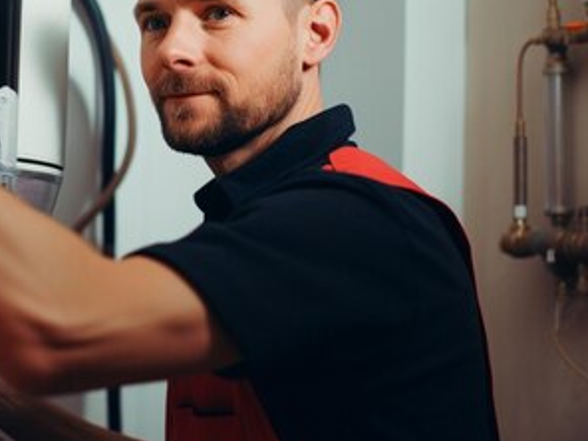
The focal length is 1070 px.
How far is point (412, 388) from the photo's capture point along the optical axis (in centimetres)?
110

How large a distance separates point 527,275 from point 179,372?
1.00 metres

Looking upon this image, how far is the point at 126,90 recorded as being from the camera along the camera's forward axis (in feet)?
5.13

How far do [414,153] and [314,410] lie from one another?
88 cm

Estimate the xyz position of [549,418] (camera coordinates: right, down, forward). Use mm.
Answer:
(383, 298, 1689)

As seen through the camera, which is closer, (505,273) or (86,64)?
(86,64)

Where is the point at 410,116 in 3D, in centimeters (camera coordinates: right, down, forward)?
(20, -18, 187)

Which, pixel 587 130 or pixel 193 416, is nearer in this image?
pixel 193 416

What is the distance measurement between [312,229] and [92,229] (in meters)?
0.71

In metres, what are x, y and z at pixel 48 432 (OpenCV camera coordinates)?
(-0.33, 0.28, 1.42)

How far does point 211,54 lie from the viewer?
1.28m

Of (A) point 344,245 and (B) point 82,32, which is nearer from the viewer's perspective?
(A) point 344,245

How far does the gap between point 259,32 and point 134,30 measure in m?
0.38

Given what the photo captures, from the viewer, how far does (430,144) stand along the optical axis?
1892 mm

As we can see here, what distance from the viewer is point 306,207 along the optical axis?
0.96 metres

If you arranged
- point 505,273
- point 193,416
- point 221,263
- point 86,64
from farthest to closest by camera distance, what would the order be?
point 505,273, point 86,64, point 193,416, point 221,263

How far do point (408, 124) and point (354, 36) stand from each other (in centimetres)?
24

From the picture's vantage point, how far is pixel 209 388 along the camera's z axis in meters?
1.18

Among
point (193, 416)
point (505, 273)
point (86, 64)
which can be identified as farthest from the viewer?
point (505, 273)

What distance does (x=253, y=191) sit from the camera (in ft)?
4.07

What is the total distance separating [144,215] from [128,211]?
0.03 meters

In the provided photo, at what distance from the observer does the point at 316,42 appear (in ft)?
4.67

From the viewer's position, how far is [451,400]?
45.0 inches
